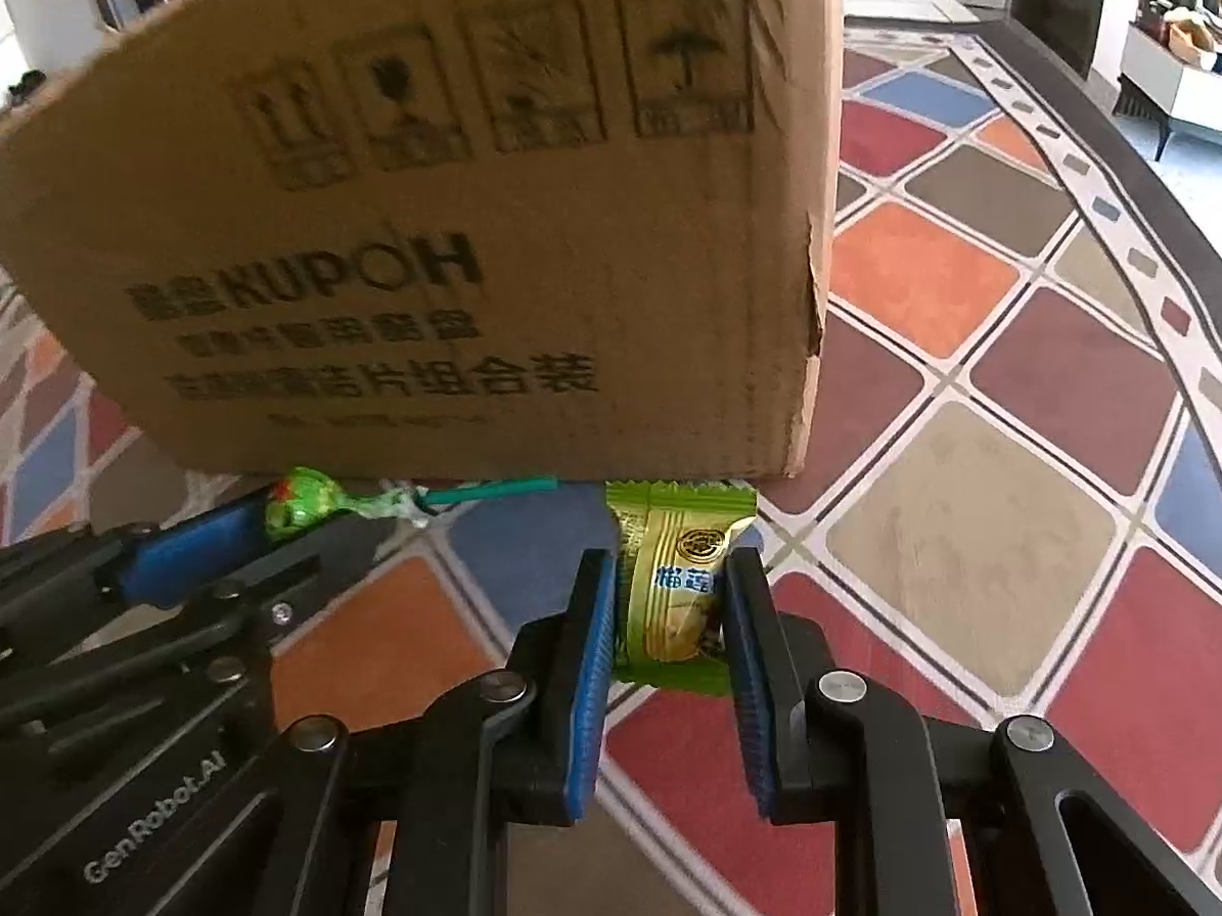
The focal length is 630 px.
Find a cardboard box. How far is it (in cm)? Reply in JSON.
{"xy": [468, 180], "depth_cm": 9.2}
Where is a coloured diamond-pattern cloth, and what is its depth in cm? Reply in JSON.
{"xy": [1031, 507], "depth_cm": 15.6}
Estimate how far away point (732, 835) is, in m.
0.114
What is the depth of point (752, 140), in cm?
8.5
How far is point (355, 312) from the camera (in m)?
0.118
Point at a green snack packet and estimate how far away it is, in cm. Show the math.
Pixel: (679, 531)
Edges: (678, 689), (681, 484)
Span in the image = sqrt((681 - 678)^2 + (689 - 484)^2) = 205 px
Real span: about 4.0 cm
Distance from the camera = focal length * real span / span in the image = 630 * 4.0 / 205 = 12.3 cm
